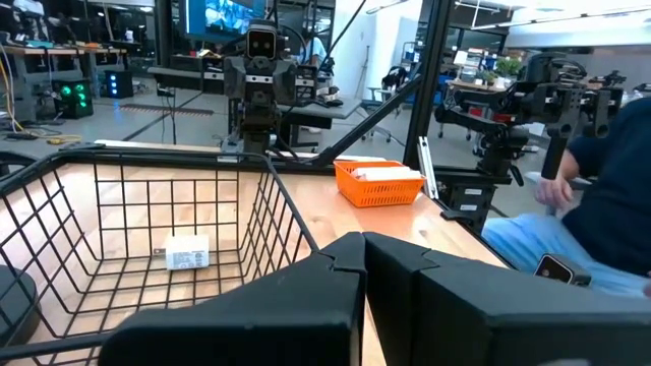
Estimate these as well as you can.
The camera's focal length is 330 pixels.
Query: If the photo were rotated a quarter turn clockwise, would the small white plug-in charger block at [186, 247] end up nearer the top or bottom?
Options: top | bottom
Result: top
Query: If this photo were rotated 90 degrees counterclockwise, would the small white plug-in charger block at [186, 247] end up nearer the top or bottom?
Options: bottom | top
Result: bottom
